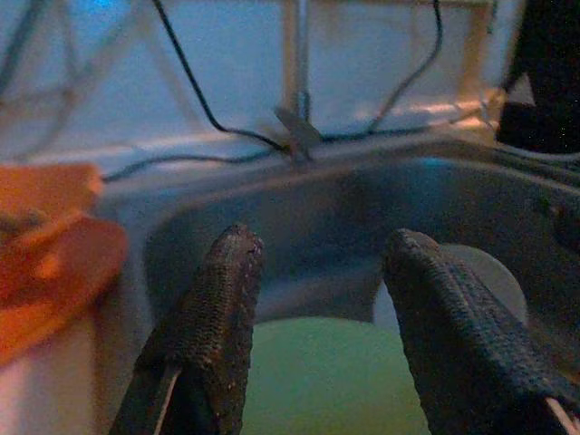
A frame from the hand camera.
- What distance is there between the point at x=165, y=137 and the point at x=488, y=356? In cm, please.
- 44.5 centimetres
- Tell me the distance between the camera and the point at x=165, y=137. In cm, please.
- 44.3 centimetres
- what depth is the point at x=487, y=77 at
In cm, please.
- 61.6 centimetres
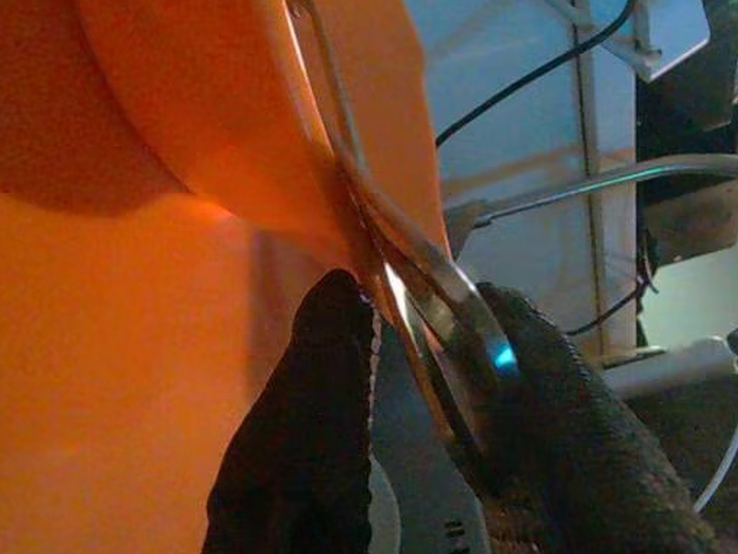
- What distance is there between the point at x=360, y=195 and the point at x=200, y=329? In cm, please.
- 8.3 centimetres
- Tell me the distance between the camera and the point at x=567, y=392. In cm, please.
- 6.6 centimetres
- what depth is the point at x=360, y=195 at
In cm, please.
- 8.4 centimetres
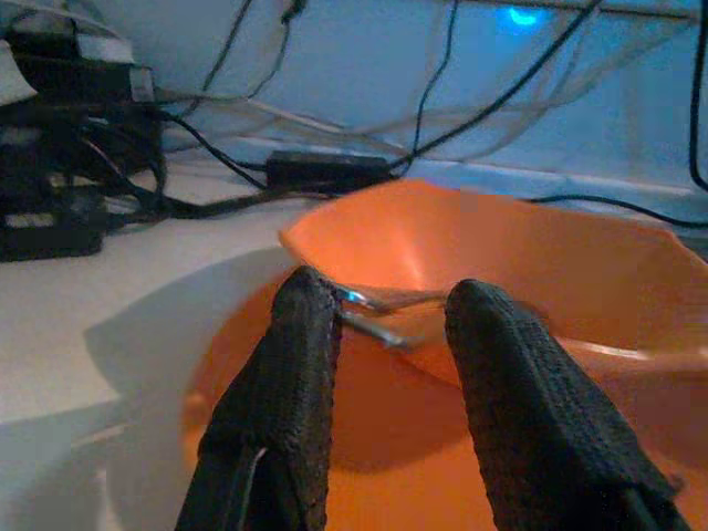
- What distance is there between the point at x=626, y=215 and the point at x=607, y=412? In cm, please.
- 49.3 centimetres
- Tell me the distance between the camera and the point at x=626, y=215. In cm, please.
- 47.6 centimetres
- what depth is the point at x=39, y=500 at
In cm, please.
- 14.8 centimetres
